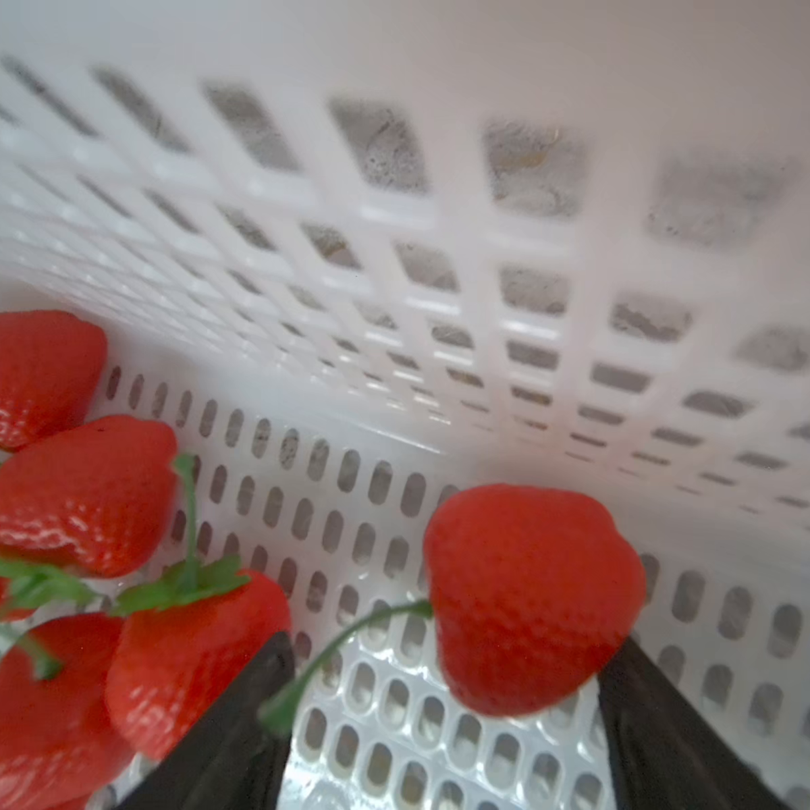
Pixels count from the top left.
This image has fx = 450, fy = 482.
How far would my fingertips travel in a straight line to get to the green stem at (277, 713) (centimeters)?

3.7 cm.

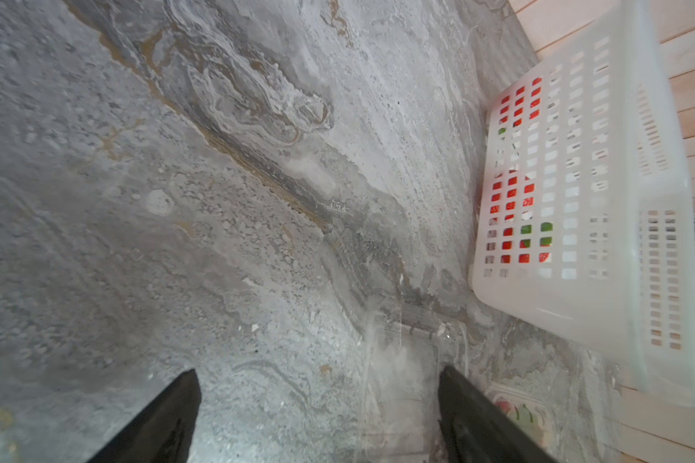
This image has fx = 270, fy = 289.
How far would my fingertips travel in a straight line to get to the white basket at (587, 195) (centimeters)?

20.2 cm.

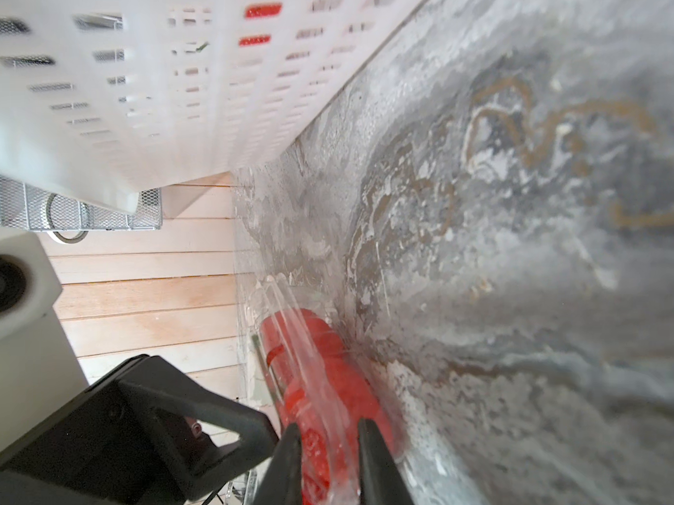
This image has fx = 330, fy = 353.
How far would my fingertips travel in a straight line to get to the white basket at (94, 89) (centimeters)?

11.0 cm.

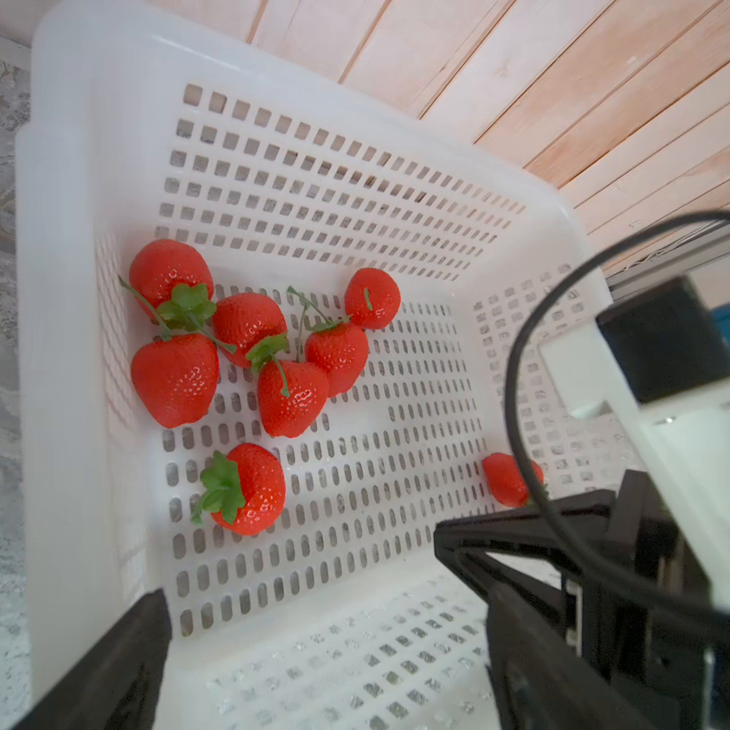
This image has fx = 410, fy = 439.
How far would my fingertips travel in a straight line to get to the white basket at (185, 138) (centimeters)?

17.2 cm.

